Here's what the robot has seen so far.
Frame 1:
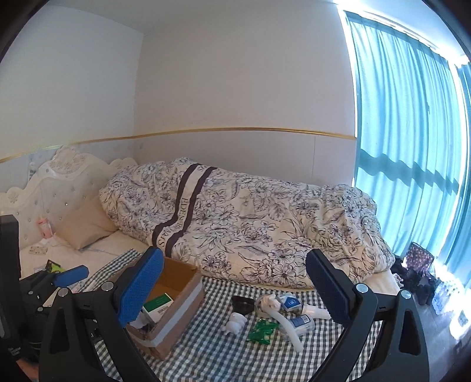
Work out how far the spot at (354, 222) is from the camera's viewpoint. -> 0.668m
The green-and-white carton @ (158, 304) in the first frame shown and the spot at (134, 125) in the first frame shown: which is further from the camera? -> The spot at (134, 125) in the first frame shown
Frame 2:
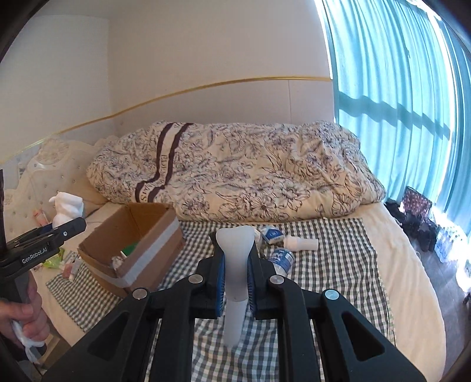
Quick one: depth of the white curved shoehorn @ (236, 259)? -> 0.103m
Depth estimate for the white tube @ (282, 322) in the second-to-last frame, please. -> 0.386m
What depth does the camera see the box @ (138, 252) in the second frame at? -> 0.358m
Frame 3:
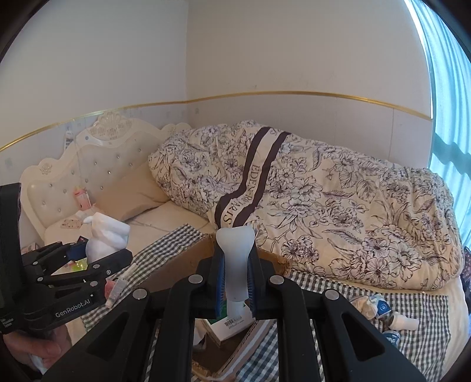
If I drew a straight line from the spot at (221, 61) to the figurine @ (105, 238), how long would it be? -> 1.631m
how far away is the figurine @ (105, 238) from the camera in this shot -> 0.144m
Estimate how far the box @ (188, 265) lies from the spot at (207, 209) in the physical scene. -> 0.285m
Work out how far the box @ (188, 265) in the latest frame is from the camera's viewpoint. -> 0.408m
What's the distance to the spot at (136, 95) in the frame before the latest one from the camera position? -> 1.350m
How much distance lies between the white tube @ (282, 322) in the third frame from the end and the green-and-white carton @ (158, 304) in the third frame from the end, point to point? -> 0.345m
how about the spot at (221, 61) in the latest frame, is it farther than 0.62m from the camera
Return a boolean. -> True
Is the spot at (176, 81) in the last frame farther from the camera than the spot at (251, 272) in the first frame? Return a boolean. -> True
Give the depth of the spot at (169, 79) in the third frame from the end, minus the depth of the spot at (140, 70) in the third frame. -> 0.289m
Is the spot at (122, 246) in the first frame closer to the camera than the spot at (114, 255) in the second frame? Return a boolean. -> False
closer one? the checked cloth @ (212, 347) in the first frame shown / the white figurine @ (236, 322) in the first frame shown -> The checked cloth
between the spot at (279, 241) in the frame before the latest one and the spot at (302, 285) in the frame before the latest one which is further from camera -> The spot at (279, 241) in the frame before the latest one
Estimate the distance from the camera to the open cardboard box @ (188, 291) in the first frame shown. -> 0.426m
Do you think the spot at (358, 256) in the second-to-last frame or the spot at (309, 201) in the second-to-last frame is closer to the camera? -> The spot at (358, 256) in the second-to-last frame
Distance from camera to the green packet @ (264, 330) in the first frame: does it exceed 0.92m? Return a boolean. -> False
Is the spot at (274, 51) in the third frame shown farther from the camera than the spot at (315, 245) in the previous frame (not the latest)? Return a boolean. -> True
